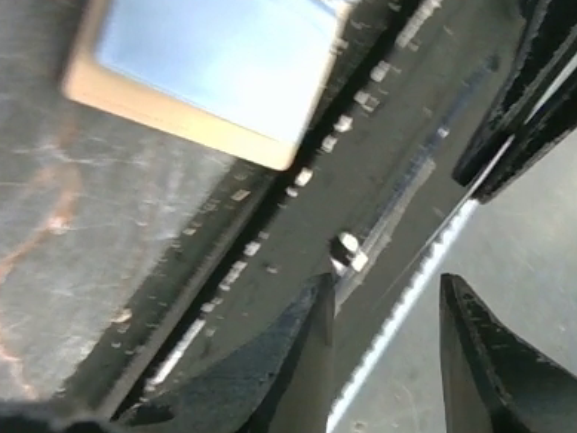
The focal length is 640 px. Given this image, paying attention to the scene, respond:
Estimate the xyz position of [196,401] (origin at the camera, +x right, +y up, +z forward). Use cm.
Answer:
(-1.1, -2.2, 8.1)

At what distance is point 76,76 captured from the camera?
23.0cm

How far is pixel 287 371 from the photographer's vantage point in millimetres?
90

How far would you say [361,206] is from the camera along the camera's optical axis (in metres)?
0.339

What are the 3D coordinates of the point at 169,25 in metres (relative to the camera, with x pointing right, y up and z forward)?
(-0.042, 0.069, 0.241)

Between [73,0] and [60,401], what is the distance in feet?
0.499

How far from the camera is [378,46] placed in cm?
32.0

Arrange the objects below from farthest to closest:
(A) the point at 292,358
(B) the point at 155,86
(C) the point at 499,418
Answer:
(B) the point at 155,86, (A) the point at 292,358, (C) the point at 499,418

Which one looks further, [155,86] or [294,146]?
[294,146]

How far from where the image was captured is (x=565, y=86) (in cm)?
12.3

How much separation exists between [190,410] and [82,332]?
0.667ft

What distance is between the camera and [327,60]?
288 mm

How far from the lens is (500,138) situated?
0.139 meters

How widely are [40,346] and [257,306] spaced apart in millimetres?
96

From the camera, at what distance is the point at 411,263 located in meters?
0.375

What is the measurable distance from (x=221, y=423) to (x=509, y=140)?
97 millimetres

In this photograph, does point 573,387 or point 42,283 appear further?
point 42,283

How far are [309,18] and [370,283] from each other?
0.153 m

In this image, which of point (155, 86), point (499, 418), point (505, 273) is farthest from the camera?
point (505, 273)

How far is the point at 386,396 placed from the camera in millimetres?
399

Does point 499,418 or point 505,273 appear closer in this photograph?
point 499,418

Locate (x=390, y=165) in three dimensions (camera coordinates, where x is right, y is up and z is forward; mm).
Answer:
(56, 28, 344)

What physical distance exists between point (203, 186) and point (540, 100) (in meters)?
0.175
